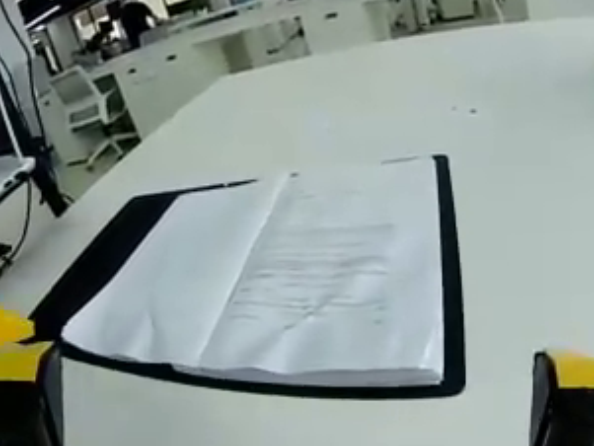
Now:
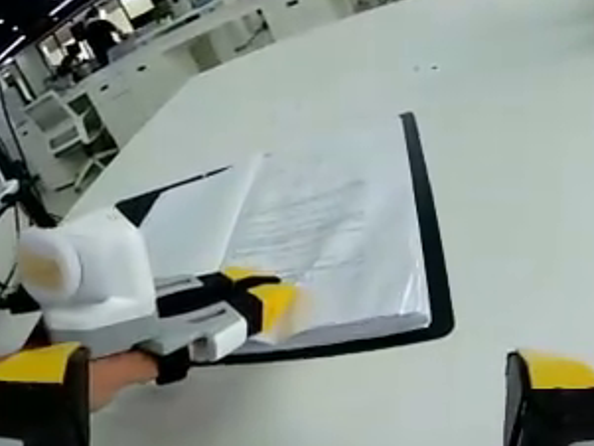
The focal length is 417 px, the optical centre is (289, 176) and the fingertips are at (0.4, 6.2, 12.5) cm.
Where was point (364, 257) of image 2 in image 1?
[385, 303]
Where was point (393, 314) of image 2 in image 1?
[410, 367]
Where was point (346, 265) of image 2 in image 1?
[366, 308]
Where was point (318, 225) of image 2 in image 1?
[340, 260]
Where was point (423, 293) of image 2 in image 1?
[439, 348]
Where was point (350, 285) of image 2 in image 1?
[368, 329]
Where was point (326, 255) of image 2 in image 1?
[346, 293]
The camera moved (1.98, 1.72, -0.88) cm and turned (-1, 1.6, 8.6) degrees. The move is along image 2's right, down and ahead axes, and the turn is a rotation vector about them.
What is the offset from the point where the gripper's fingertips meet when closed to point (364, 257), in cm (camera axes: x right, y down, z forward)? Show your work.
Match in image 1: (385, 303)
Lens distortion: too large to triangulate
Depth by eye ~ 31.4 cm
Right of the camera ~ 5.8 cm
Down from the camera ~ 6.3 cm
Offset = (right, down, depth) - fingertips = (5.8, 6.3, 31.4) - (0.4, 6.2, 12.5) = (5.4, 0.1, 18.9) cm
Between the fingers? no
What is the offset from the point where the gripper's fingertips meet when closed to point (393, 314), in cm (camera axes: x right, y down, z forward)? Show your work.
Match in image 1: (410, 367)
Lens distortion: too large to triangulate
Depth by eye ~ 25.4 cm
Right of the camera ~ 6.7 cm
Down from the camera ~ 8.9 cm
Offset = (right, down, depth) - fingertips = (6.7, 8.9, 25.4) - (0.4, 6.2, 12.5) = (6.3, 2.7, 12.9) cm
Between the fingers? no
